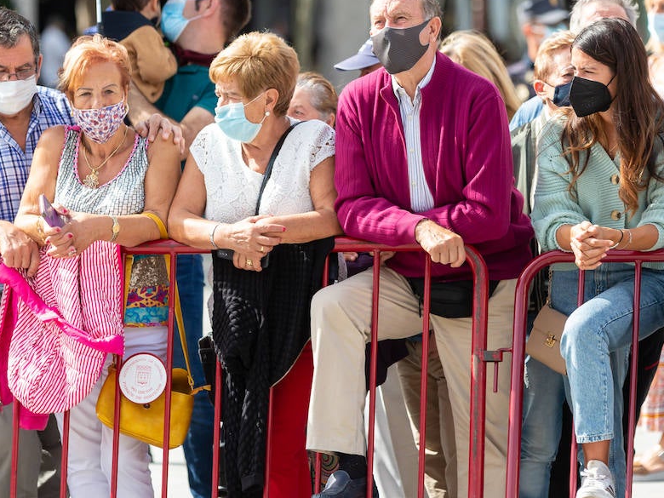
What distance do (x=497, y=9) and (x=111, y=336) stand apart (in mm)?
55129

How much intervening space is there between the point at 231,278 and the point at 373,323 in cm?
57

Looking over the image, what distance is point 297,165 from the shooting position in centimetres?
1124

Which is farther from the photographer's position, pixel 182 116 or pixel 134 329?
pixel 182 116

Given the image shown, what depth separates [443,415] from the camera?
12463 mm

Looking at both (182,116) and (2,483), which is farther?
(182,116)

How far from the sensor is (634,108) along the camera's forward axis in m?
11.2

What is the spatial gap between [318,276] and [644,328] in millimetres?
1176

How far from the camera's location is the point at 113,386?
11200 millimetres

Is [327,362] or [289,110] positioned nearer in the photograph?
[327,362]

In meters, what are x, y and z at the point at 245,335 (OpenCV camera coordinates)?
(-0.30, 0.30, 10.96)

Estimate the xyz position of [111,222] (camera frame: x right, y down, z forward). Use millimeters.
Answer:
(-774, -93, 10992)

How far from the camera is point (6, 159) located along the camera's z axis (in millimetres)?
11706

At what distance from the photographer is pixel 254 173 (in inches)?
445

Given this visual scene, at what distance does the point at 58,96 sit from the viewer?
12.1 metres

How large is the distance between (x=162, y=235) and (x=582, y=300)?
1.53 meters

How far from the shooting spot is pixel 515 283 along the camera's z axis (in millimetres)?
11362

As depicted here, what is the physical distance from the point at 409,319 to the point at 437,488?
5.42 ft

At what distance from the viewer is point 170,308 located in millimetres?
11125

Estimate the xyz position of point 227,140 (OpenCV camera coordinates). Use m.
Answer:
(-0.38, -0.40, 11.46)

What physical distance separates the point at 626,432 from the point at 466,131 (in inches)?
64.9
